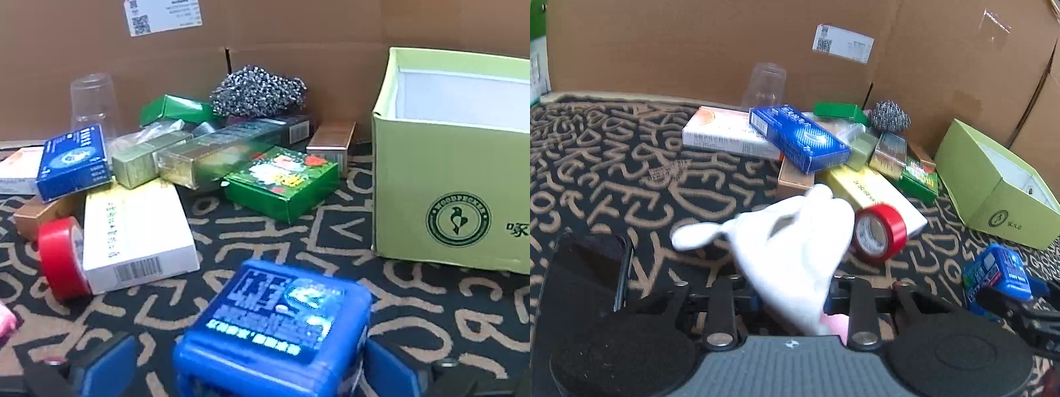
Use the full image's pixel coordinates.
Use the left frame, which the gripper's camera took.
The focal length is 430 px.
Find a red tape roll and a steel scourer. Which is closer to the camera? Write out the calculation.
Red tape roll: at (61, 256), depth ≈ 20.7 cm
Steel scourer: at (259, 91), depth ≈ 33.8 cm
Compare the depths: 20.7 < 33.8
Answer: red tape roll
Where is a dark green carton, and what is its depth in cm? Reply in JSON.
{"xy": [282, 180], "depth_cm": 28.6}
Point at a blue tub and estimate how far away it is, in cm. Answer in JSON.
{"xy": [275, 351], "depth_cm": 11.3}
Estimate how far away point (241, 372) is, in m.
0.109
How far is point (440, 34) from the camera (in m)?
0.301
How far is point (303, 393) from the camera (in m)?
0.101
